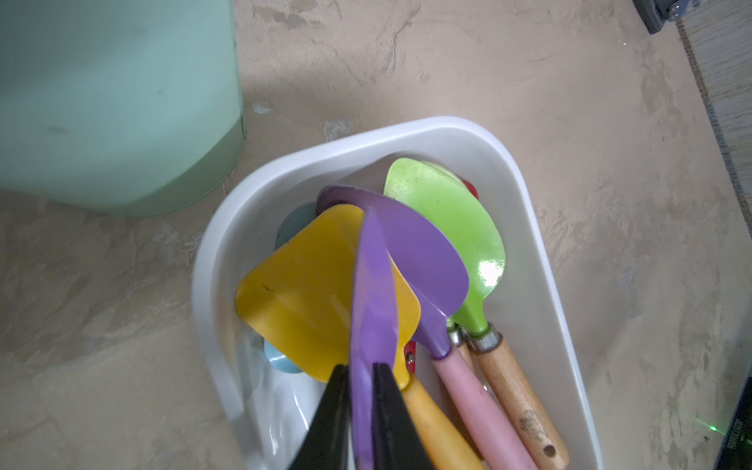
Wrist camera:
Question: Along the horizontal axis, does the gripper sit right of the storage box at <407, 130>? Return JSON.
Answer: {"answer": false}

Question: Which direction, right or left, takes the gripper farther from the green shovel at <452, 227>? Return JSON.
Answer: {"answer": "left"}

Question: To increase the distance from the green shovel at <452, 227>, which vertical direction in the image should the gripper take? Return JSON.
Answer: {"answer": "down"}

